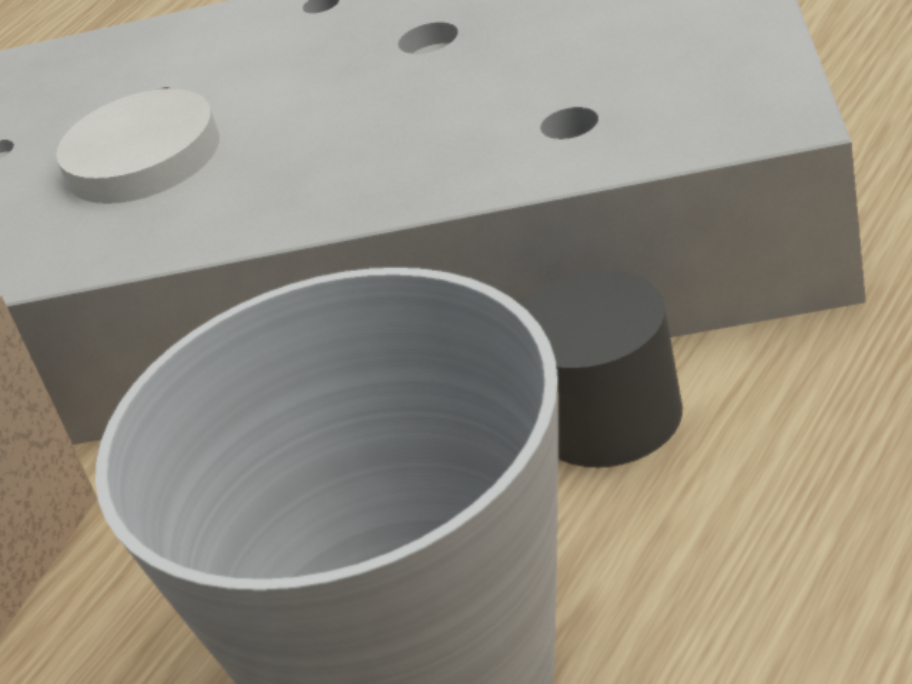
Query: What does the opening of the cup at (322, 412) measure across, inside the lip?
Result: about 7.3 centimeters
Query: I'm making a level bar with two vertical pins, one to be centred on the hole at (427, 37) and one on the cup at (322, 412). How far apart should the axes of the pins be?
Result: about 16.8 centimeters
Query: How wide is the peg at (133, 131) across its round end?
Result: about 3.8 centimeters
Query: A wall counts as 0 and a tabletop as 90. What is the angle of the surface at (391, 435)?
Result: about 11°
